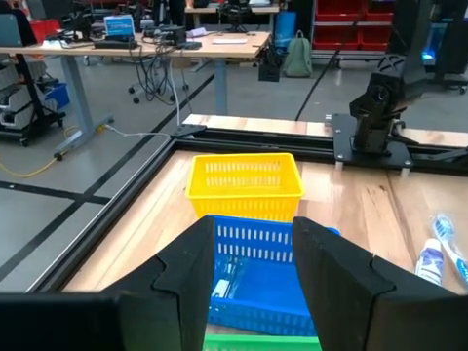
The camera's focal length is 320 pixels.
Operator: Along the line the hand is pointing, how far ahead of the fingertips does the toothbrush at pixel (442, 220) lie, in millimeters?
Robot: 262 millimeters.
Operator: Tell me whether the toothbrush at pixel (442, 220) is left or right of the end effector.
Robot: Right.
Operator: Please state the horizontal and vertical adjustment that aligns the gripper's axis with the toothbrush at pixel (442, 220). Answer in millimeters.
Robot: 264 millimeters right and 132 millimeters down.
